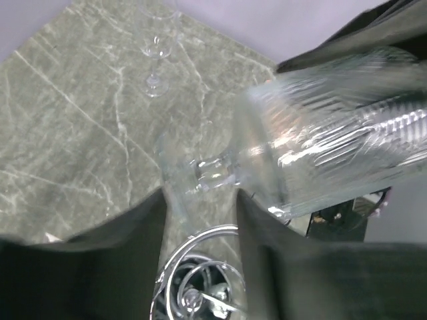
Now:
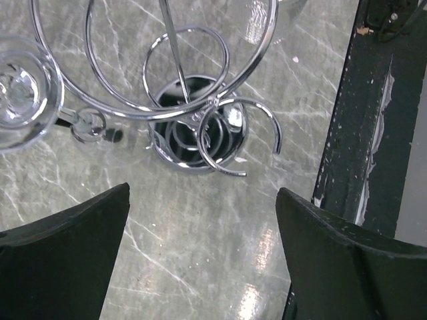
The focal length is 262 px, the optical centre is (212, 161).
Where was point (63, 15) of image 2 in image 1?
[88, 156]
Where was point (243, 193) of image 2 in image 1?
out of view
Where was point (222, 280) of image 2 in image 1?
out of view
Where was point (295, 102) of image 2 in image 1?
hidden
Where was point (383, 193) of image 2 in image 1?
out of view
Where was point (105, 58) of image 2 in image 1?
[117, 203]
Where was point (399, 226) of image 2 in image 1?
out of view
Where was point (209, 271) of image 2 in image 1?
out of view
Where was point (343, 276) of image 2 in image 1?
on the gripper
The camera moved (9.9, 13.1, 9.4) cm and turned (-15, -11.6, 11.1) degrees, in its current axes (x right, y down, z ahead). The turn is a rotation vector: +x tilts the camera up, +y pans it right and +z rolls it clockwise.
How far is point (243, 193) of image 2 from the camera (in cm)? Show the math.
In image 1: out of view, so can't triangulate
Depth by eye ~ 37.3 cm
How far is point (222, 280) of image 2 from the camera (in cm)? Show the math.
In image 1: out of view, so can't triangulate
Depth by eye ~ 35.7 cm
